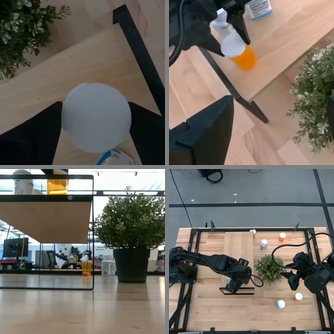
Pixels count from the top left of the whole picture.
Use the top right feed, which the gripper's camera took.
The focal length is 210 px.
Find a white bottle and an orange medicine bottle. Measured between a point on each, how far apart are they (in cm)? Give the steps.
White bottle: at (259, 5), depth ~ 42.3 cm
Orange medicine bottle: at (243, 56), depth ~ 37.0 cm
Offset across the image ~ 11.0 cm
Depth offset = 42.3 - 37.0 = 5.3 cm
Total distance = sqrt(offset across the image**2 + depth offset**2) = sqrt(11.0**2 + 5.3**2) = 12.2 cm
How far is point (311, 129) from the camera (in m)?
0.33
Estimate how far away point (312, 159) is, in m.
0.43
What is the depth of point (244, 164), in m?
0.47
